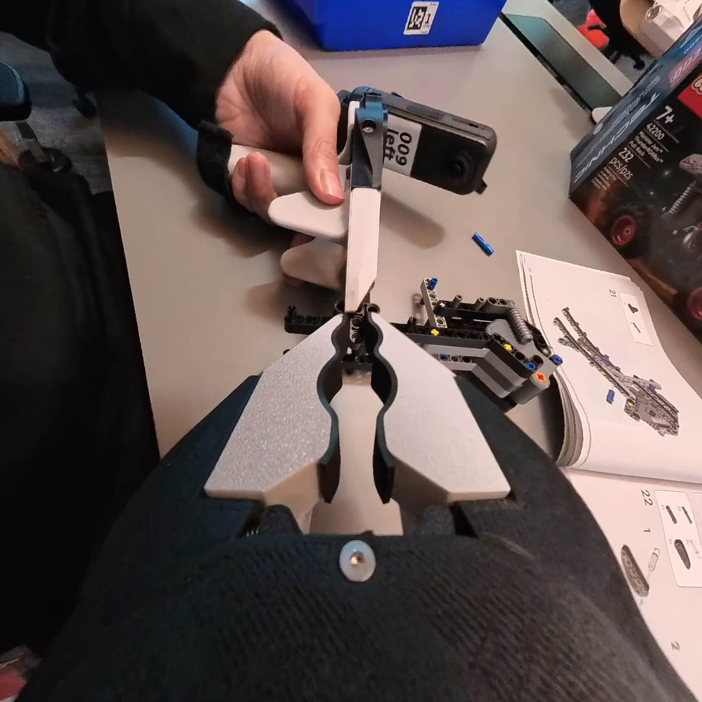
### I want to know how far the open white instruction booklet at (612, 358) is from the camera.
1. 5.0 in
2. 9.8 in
2.

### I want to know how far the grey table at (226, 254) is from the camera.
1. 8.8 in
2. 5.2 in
1.

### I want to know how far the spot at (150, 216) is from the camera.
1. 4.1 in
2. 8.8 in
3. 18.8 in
2.

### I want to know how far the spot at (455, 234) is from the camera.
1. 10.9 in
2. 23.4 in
1.

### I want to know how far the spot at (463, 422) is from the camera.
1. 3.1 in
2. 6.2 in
1.

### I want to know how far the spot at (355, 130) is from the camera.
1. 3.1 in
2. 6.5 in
2.

